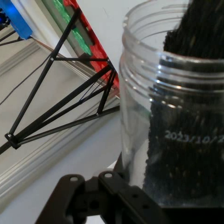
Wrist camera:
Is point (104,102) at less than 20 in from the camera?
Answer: No
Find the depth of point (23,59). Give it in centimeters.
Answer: Approximately 238.7 cm.
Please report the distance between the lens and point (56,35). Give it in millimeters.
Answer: It's 1326 mm away.
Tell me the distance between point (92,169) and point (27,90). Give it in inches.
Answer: Approximately 40.5 in.
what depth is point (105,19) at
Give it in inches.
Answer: Estimated at 25.6 in.
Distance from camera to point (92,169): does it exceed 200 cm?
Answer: No
